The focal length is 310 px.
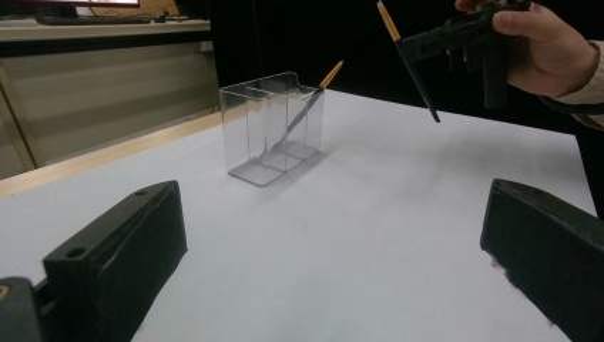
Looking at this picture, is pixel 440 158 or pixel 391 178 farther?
pixel 440 158

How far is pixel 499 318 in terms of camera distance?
0.21 metres

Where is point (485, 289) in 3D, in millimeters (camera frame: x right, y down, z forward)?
(136, 89, 229)

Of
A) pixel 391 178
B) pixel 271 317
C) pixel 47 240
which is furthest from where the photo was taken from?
pixel 391 178

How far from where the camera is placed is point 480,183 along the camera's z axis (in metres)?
0.37

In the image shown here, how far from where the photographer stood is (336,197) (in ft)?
1.09

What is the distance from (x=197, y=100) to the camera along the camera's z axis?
1.88 metres

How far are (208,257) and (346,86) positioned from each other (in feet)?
3.50

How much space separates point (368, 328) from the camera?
199mm

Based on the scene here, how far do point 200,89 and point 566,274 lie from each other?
1.99m

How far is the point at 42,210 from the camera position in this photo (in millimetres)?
293

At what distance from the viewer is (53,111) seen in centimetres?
125.6

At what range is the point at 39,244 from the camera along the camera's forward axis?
25.4 cm

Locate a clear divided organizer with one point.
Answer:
[250,136]

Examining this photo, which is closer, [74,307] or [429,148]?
[74,307]

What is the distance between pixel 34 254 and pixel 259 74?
1.45 m

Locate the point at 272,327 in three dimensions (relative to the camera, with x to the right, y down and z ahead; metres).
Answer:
(-0.019, 0.099, 0.197)

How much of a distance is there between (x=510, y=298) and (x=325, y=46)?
1.15m
